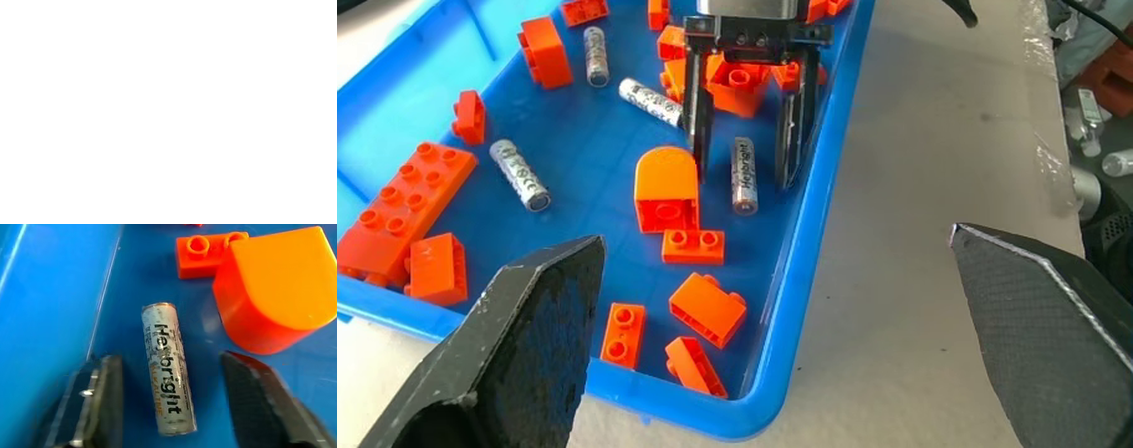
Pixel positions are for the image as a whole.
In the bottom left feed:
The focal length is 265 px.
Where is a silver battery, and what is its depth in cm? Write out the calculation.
Location: (168, 368)
Endpoints: (156, 303), (178, 435)
Span in pixels = √((178 − 156)² + (435 − 303)²) = 134 px
Real span ≈ 4.6 cm
Distance from the camera = focal length × real span / span in pixels = 265 × 4.6 / 134 = 9.1 cm
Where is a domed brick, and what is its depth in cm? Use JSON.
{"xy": [281, 287], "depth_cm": 7.8}
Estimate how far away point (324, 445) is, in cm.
5.8
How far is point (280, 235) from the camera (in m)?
0.085
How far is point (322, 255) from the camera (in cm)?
8.2
